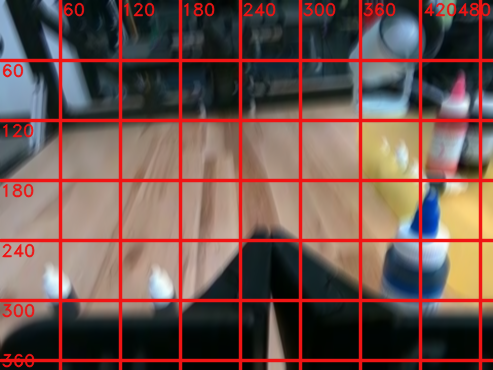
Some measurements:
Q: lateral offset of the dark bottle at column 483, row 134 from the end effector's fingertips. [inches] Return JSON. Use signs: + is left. {"left_in": -11.0}
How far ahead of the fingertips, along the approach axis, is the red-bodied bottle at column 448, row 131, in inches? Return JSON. {"answer_in": 11.5}
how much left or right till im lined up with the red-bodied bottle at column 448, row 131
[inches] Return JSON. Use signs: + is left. {"left_in": -9.4}
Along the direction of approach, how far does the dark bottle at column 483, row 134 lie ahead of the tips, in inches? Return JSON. {"answer_in": 11.4}
